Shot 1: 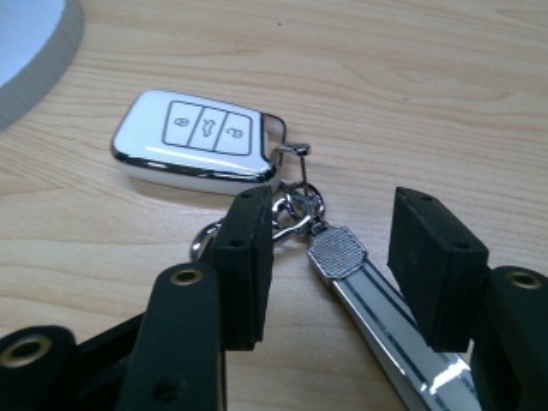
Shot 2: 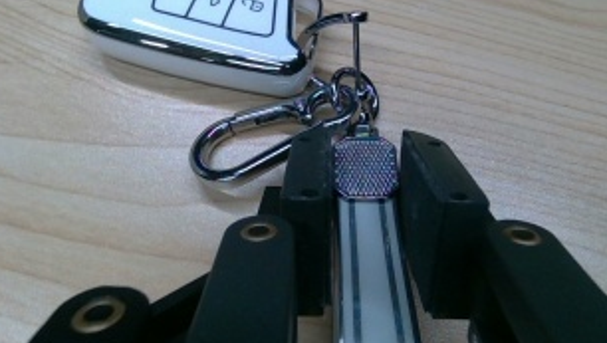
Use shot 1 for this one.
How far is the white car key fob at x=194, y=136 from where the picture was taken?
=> 0.143 m
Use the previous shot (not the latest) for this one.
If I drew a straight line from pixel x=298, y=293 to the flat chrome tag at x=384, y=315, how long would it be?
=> 0.030 m
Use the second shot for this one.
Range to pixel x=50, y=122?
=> 0.123 m
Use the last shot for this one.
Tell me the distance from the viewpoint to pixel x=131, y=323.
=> 0.058 m
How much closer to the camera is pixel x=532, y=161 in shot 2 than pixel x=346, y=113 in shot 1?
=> 0.047 m
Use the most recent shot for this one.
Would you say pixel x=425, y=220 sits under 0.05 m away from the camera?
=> no
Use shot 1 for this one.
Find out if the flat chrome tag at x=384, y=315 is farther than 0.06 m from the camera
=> yes
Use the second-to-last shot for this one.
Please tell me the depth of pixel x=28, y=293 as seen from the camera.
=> 0.137 m
